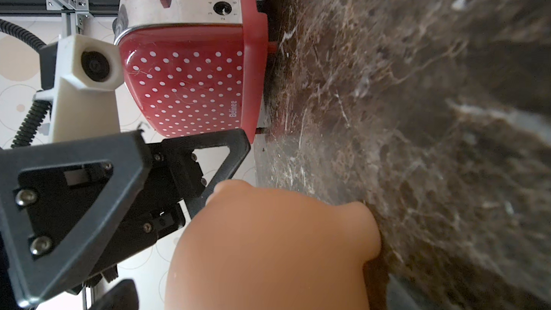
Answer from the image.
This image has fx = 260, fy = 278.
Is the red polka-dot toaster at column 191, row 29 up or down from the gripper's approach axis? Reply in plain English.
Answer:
In the gripper's own frame, the vertical direction toward the red polka-dot toaster at column 191, row 29 is up.
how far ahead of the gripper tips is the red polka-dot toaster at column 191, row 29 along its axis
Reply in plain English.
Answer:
For the fingertips to be even with the red polka-dot toaster at column 191, row 29, the arm must advance 9.1 in.
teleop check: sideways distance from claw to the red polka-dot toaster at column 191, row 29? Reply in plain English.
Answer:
Relative to the jaws, the side-to-side position of the red polka-dot toaster at column 191, row 29 is 3.1 in to the left.
